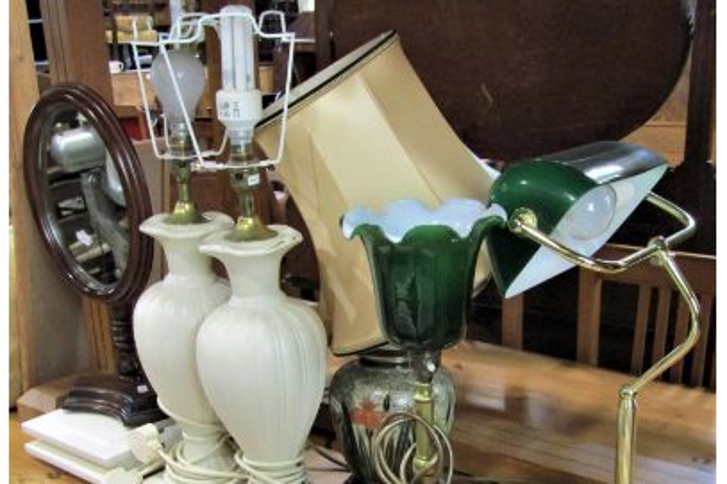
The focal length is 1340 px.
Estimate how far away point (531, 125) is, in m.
1.439
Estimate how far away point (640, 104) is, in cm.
136.2
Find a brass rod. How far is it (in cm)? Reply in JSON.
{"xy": [647, 377], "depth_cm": 110.5}
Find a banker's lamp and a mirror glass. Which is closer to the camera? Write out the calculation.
Banker's lamp: pixel (429, 322), depth ≈ 108.0 cm
Mirror glass: pixel (84, 199), depth ≈ 142.7 cm
Compare the depths: 108.0 < 142.7
Closer to the camera: banker's lamp
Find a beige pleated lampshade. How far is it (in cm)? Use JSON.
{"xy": [367, 168], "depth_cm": 121.7}
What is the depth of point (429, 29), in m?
1.483
